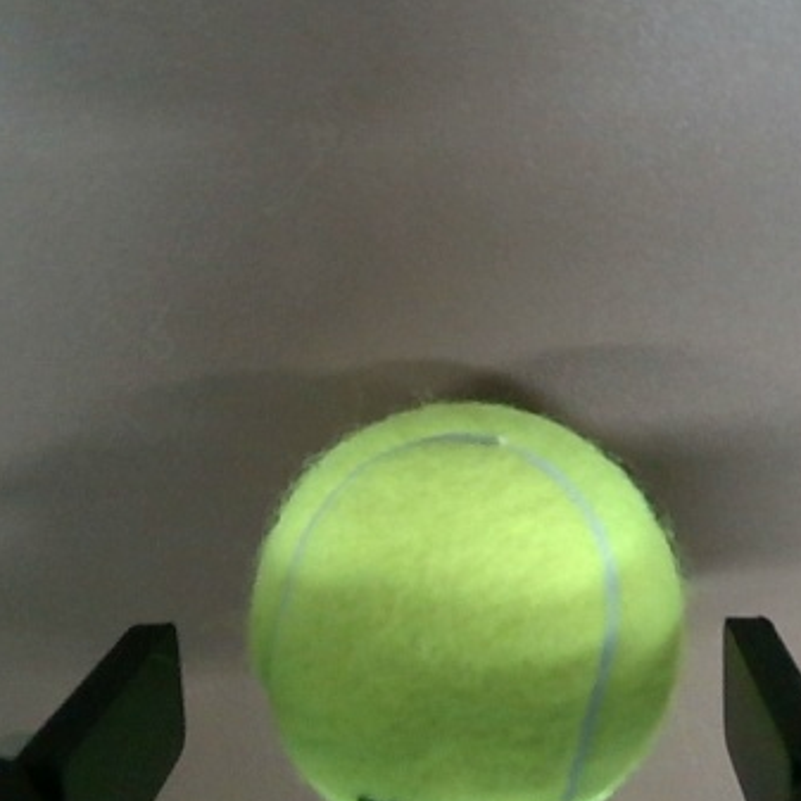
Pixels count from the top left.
The left/right displacement of the ball seen at (469, 597) relative to the tool tip is 4 millimeters right.
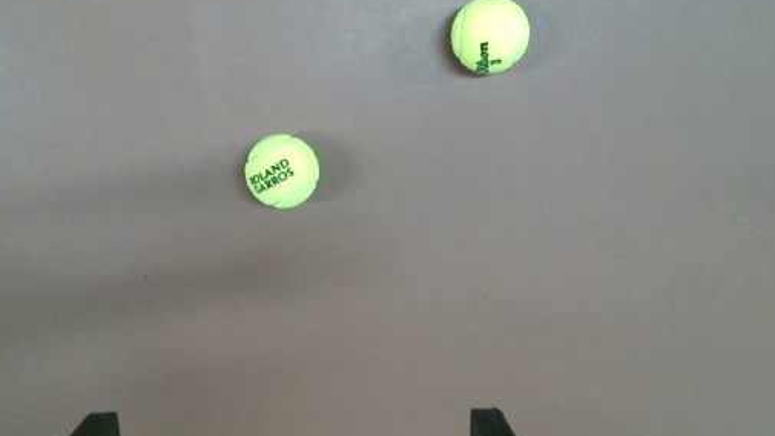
The left/right displacement of the ball seen at (490, 31) relative to the tool tip is 147 millimeters right.
